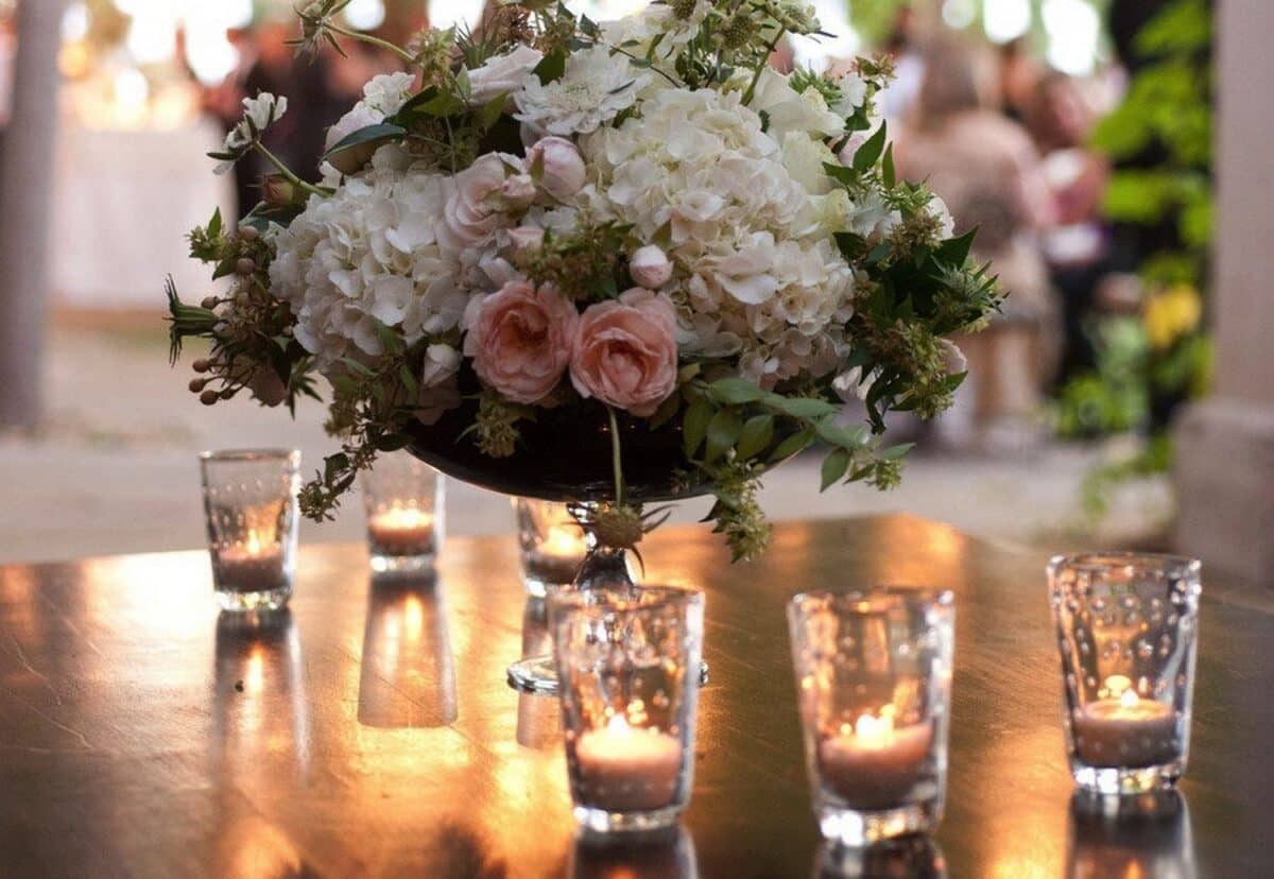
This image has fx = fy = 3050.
Question: distance from the white blossom cluster at (735, 222) to the glass votive holder at (874, 707)?
Answer: approx. 1.0 feet

Question: camera to the glass votive holder at (874, 707) distance pls
Answer: approx. 4.2 feet

Question: So how far away from us is the white blossom cluster at (735, 222) in this picture?
Answer: approx. 4.9 feet

Question: For this image, is the lit candle at (875, 760) less than 10 feet away from the camera?
Answer: yes

Question: How far is the lit candle at (875, 760) away from the surface at (716, 701)?
Answer: approx. 0.9 feet

Question: The surface at (1071, 636) or the surface at (1252, 656), which one's closer?
Answer: the surface at (1071, 636)

Question: What depth would a depth sensor at the camera report for the surface at (729, 518)?
Answer: approx. 4.8 feet

Question: What is the depth value of the surface at (716, 701)?
Answer: approx. 5.1 feet

